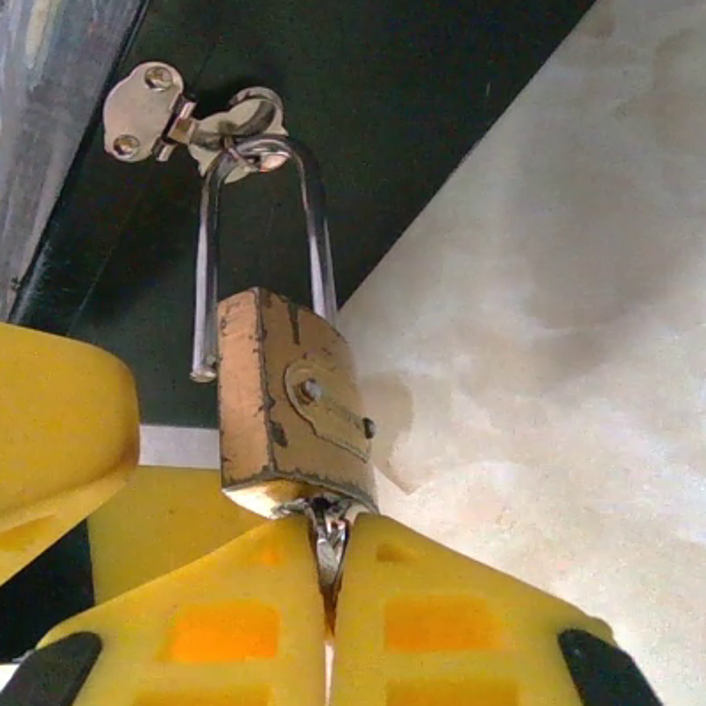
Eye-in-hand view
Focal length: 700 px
For the gripper to line up with the key at <321, 535>, what vertical move in the tool frame is needed? -> Jog 1 centimeter up.
Which way, up or down in its own camera frame, should the end effector shift to point directly at the padlock at <291, 411>? -> Move up in the image.
